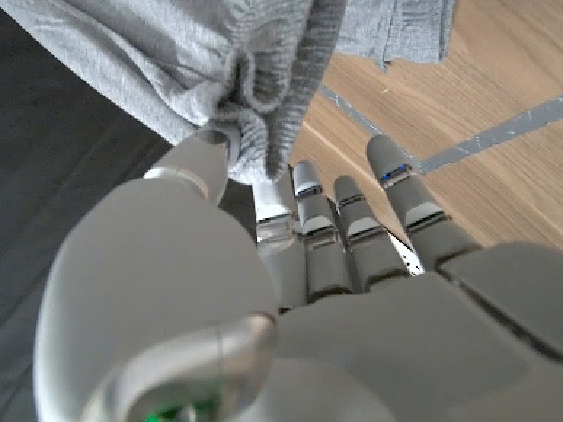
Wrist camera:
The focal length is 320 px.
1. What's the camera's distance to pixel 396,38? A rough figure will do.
About 29 centimetres.
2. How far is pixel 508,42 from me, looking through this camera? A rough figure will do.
About 27 centimetres.
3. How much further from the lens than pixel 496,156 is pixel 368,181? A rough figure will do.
About 19 centimetres.
